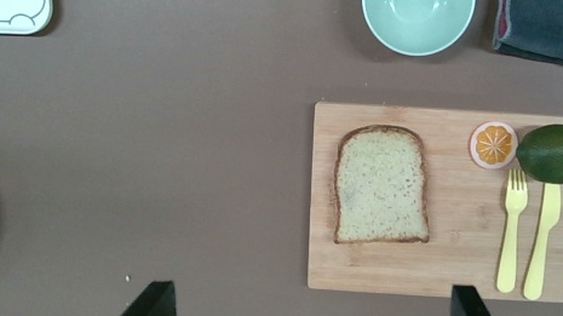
[request] In the direction the gripper is pointing, how far off is the bread located at (x=378, y=168)?
[reply] 40.2 centimeters
[request] By how much should the gripper move forward to bring its tips level with the cutting board located at (x=464, y=196)?
[reply] 40.0 centimeters
[request] With 50 centimeters more along my pointing direction, would I still be short of the darker crust located at (x=384, y=128)?
[reply] no
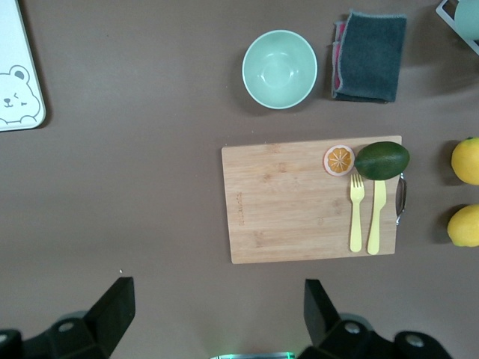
[request] In the direction the gripper is pointing, how far off is the orange slice located at (x=338, y=160)?
[reply] 37.4 centimeters
[request] By how much should the gripper move forward to bring its tips level with the cutting board located at (x=288, y=209)?
[reply] 39.3 centimeters
[request] With 20 centimeters more along my pointing direction, would I still be short of the green bowl located at (x=280, y=63)?
[reply] yes
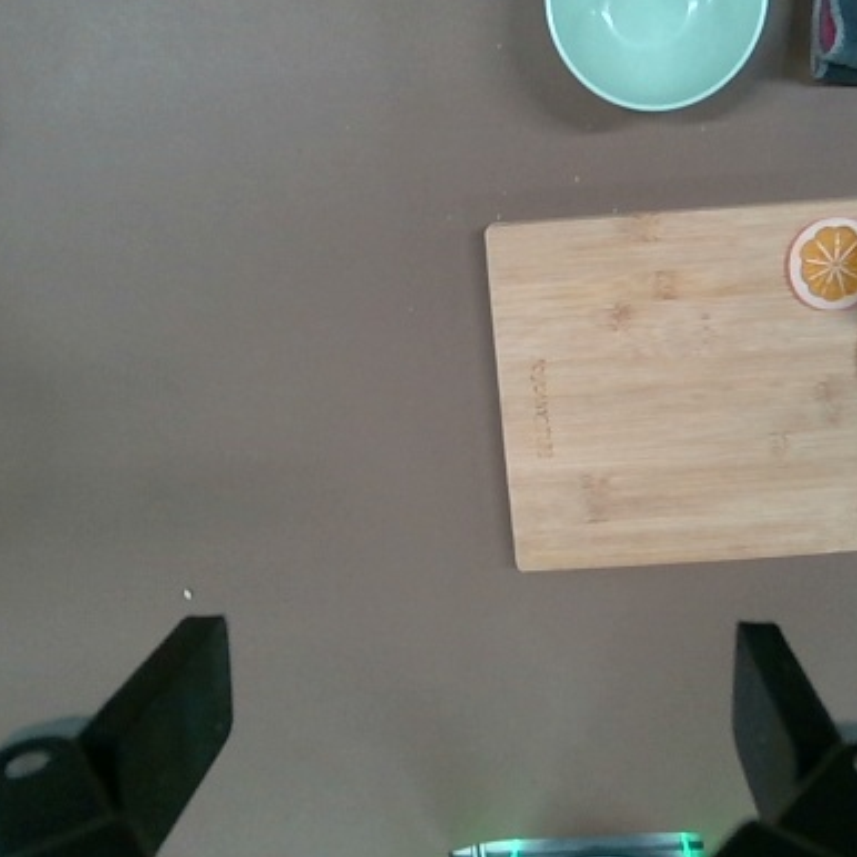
[request] In the direction the gripper is pointing, how far off is the orange slice located at (x=835, y=249)?
[reply] 37.3 centimeters
[request] By how much should the gripper move forward to bring its tips level with the cutting board located at (x=687, y=409)?
[reply] 39.4 centimeters
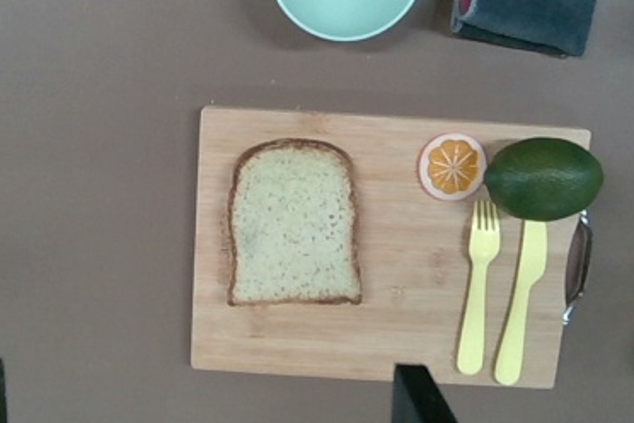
[request] In the direction the gripper is pointing, how far off is the bread located at (x=290, y=197)?
[reply] 40.2 centimeters
[request] By how much should the gripper move forward to bring its tips level with the cutting board located at (x=411, y=234)?
[reply] 40.0 centimeters
